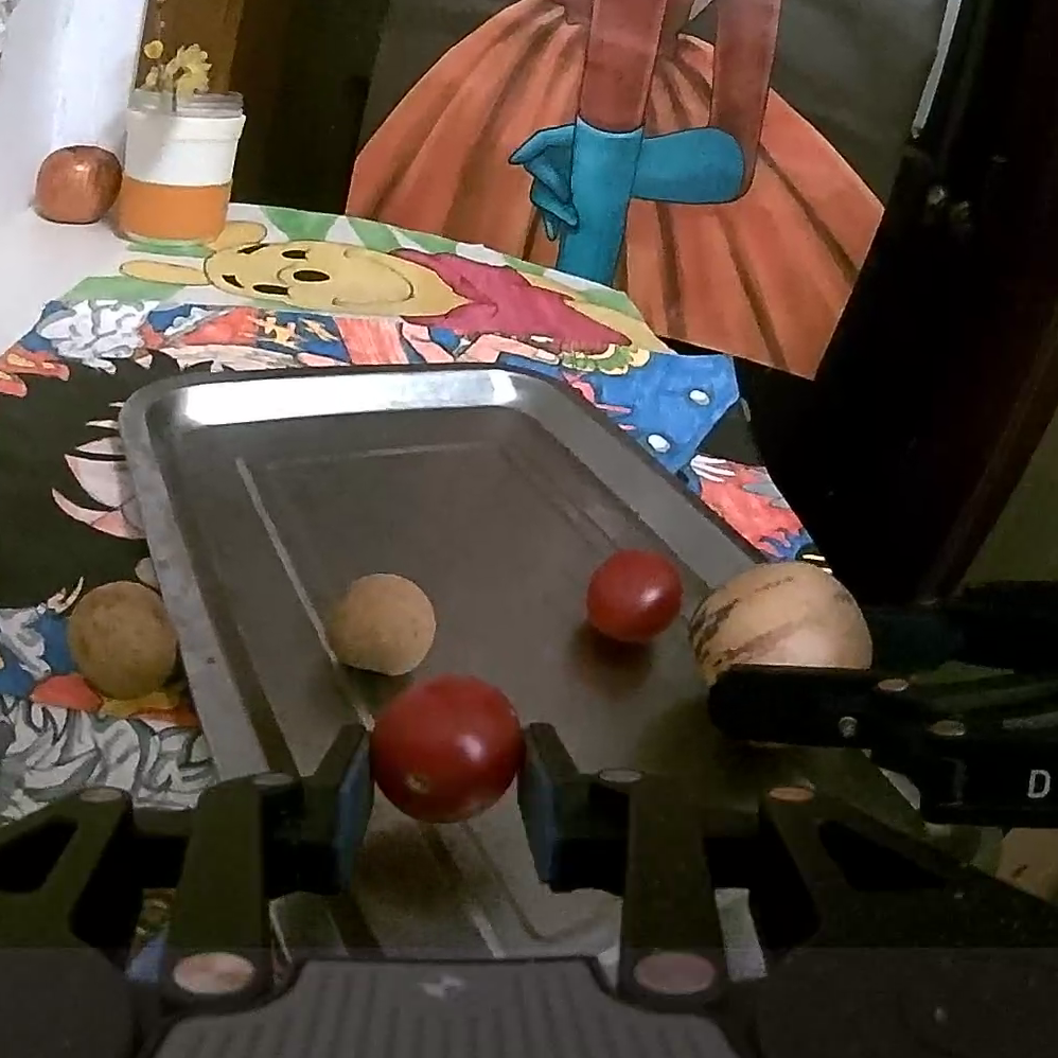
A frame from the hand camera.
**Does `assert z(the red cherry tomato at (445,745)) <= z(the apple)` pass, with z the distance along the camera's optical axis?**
yes

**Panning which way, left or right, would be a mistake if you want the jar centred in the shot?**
right

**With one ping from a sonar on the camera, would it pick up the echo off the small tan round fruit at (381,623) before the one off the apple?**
yes

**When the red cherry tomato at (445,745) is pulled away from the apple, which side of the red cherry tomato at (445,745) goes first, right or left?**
right

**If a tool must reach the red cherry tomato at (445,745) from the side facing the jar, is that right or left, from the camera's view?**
left

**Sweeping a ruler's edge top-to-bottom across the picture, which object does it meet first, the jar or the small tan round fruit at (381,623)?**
the jar

